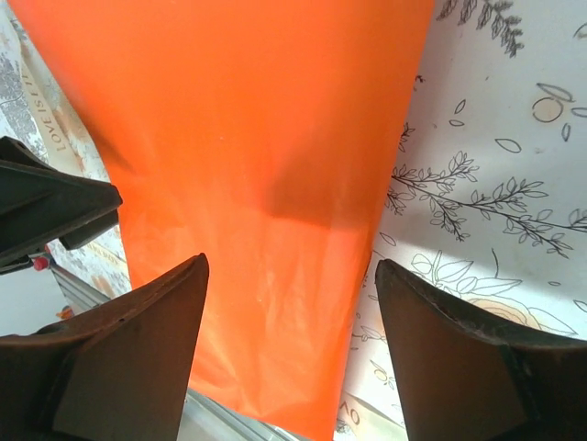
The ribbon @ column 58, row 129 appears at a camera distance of 14 inches.
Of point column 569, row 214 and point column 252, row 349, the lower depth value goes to point column 569, row 214.
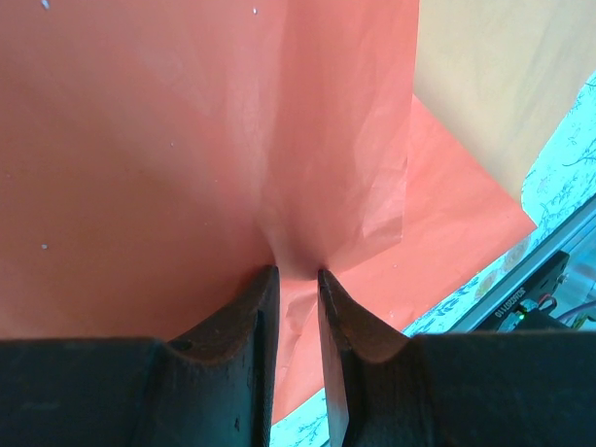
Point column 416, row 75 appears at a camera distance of 6 inches.
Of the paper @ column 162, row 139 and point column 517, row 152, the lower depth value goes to the paper @ column 162, row 139.
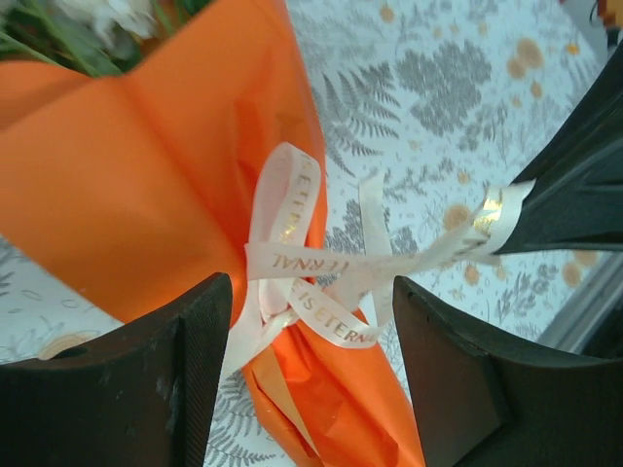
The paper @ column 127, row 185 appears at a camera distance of 8 inches.
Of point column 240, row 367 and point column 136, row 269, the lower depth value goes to point column 136, row 269.
